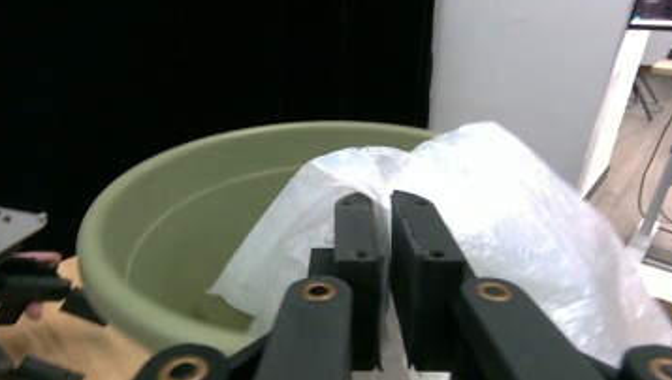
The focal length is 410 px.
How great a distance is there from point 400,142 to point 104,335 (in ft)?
1.053

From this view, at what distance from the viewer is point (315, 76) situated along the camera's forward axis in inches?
62.35

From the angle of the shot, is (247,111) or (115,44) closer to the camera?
(115,44)

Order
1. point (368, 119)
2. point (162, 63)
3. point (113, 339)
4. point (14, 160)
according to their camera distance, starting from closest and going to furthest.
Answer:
point (113, 339) → point (14, 160) → point (162, 63) → point (368, 119)

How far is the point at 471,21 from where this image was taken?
170.5 centimetres

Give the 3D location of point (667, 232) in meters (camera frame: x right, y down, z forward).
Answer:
(1.421, 0.182, 1.704)

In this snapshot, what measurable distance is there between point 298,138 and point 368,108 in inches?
58.07

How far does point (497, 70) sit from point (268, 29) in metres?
0.963

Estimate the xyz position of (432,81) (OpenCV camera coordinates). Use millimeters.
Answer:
(445, -501, 1901)

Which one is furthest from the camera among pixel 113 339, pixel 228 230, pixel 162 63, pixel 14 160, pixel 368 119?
pixel 368 119

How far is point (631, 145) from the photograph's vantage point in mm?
2683

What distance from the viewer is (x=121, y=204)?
19.7 cm

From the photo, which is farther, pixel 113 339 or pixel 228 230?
pixel 113 339

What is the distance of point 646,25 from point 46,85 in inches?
73.31

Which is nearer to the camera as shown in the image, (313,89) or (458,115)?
(313,89)

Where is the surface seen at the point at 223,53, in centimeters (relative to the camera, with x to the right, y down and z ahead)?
(-35.2, -42.6, 129.8)

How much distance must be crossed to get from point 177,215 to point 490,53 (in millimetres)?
1743

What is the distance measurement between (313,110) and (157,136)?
61.6 centimetres

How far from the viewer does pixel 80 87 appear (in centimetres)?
105.5

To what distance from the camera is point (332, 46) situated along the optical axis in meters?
1.541

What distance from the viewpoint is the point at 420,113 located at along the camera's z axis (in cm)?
187.8

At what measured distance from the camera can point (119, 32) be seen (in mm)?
1078

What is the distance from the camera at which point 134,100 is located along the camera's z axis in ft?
3.810
